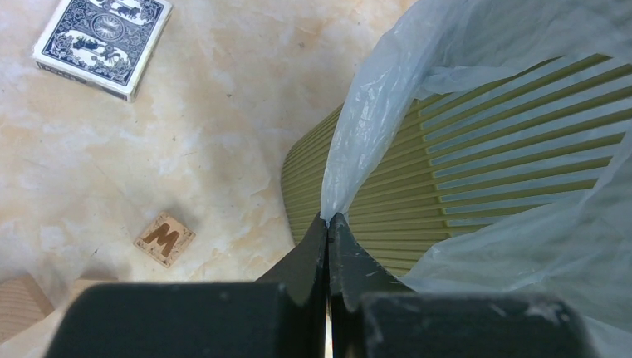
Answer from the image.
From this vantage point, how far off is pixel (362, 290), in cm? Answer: Roughly 7.4 centimeters
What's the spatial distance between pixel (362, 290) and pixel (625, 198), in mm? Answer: Roughly 110 millimeters
